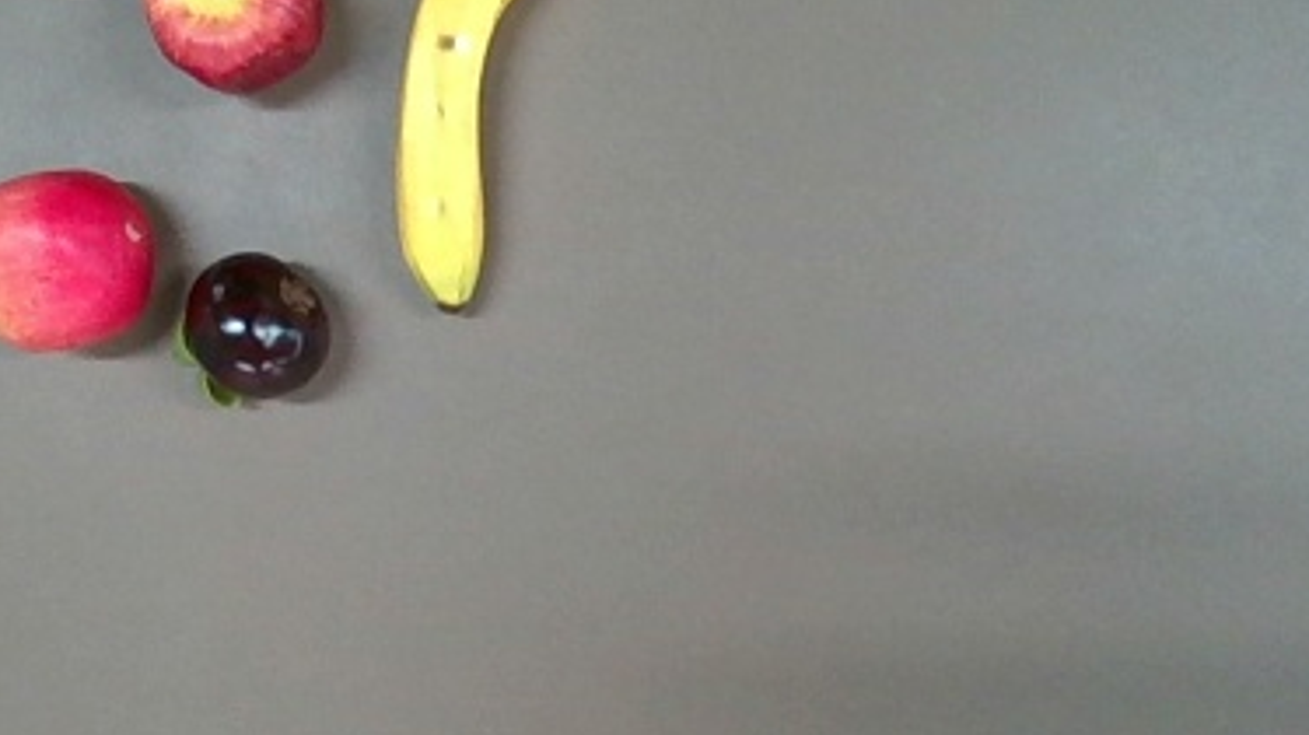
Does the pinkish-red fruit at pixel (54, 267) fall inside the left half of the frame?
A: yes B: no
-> A
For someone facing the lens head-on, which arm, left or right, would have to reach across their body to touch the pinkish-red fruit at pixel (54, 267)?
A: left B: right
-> A
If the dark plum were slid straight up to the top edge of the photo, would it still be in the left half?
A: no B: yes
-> B
